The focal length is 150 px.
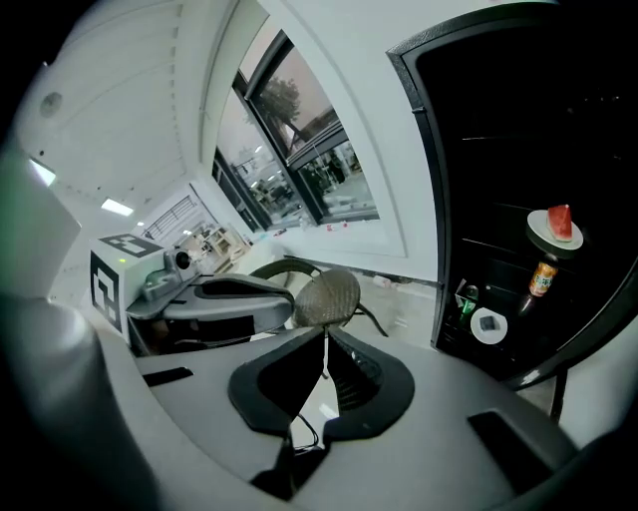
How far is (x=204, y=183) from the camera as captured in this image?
2.518 m

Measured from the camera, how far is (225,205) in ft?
9.254

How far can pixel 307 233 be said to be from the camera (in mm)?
1600

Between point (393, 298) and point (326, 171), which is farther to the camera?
point (326, 171)

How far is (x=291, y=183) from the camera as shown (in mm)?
1321

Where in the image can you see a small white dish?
(488, 326)

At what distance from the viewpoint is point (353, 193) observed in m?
1.168

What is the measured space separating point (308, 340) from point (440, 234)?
318 mm

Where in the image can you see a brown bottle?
(540, 280)

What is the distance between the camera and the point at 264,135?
1.059 metres

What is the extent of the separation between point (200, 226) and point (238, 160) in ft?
10.463

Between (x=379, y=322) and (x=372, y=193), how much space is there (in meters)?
0.746

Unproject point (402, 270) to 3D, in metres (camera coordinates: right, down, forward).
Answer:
(0.484, 0.095, 0.909)

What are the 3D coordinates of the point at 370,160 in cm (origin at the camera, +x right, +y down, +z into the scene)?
(18.5, -40.8, 56.6)

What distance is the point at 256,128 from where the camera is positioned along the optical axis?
104.7 centimetres

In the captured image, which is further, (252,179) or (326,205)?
(252,179)

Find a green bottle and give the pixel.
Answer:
(467,305)

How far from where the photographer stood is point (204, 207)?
11.654 feet

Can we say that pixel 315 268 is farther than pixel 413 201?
Yes

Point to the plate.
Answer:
(538, 228)

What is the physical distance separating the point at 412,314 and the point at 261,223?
2691mm
